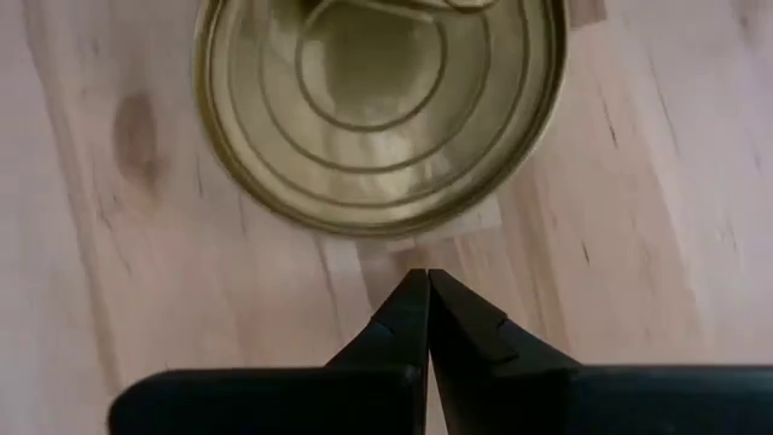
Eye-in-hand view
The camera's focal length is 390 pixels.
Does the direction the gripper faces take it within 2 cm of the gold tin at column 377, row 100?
No.
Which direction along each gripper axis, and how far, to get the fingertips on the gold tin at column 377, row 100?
1.5 cm left, 4.8 cm up, 1.6 cm forward.
